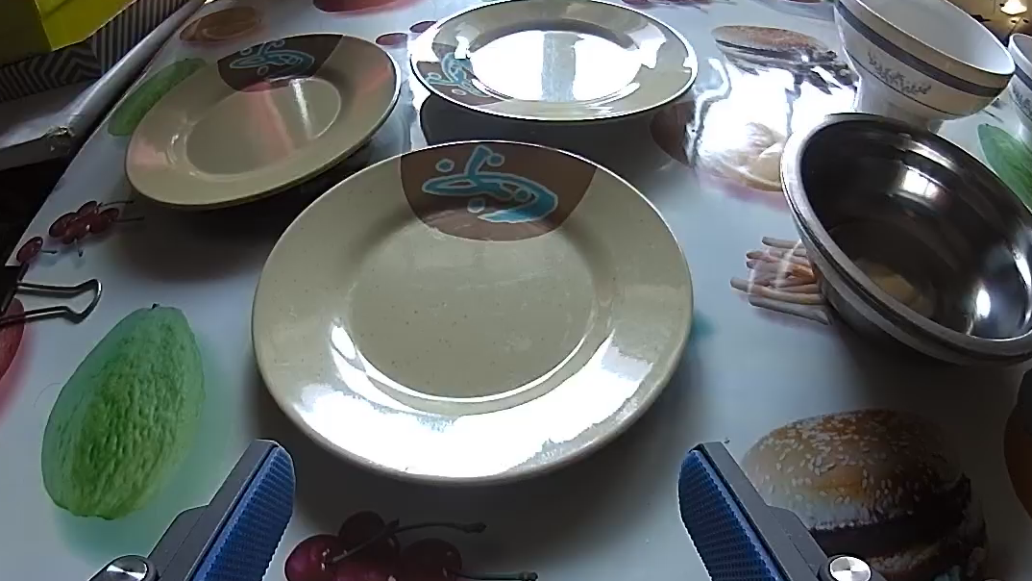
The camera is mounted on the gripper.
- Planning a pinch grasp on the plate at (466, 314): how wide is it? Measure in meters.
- 0.147m.
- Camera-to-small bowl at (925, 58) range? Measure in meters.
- 0.198m.
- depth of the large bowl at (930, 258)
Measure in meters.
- 0.199m.
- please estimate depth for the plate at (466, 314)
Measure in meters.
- 0.200m.
